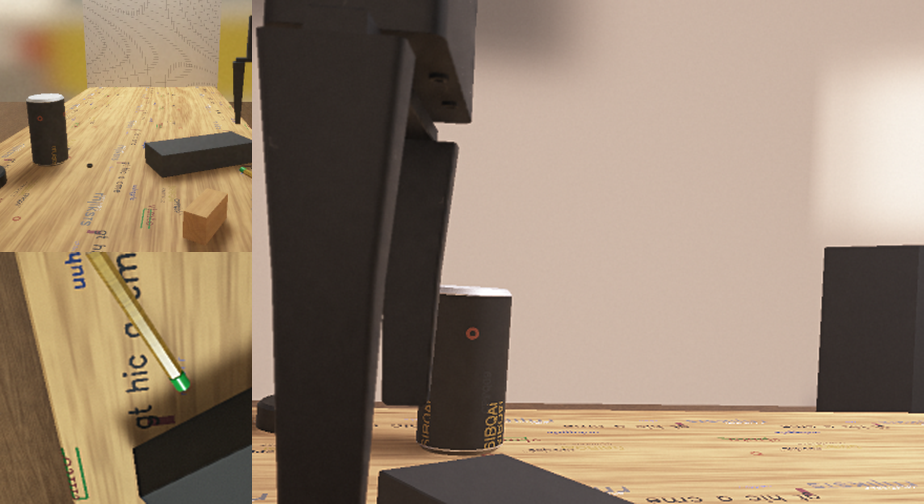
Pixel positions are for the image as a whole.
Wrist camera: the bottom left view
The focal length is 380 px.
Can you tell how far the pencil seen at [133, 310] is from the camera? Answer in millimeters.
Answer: It's 191 mm away.
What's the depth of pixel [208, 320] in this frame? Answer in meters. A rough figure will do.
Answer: Somewhere near 0.21 m.
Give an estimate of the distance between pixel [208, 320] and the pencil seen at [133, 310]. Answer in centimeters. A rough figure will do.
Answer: About 4 cm.
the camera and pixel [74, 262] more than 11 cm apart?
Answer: Yes.
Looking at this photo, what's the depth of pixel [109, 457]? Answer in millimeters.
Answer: Estimated at 255 mm.
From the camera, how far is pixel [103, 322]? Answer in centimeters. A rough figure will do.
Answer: I'd estimate 20 cm.
